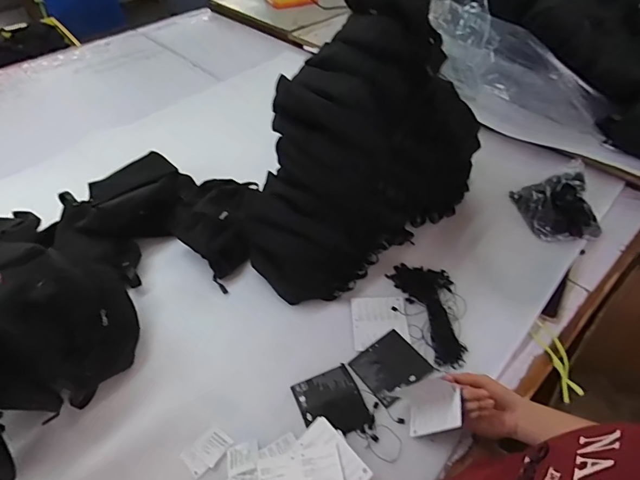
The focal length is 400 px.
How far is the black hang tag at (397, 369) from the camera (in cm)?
61.4
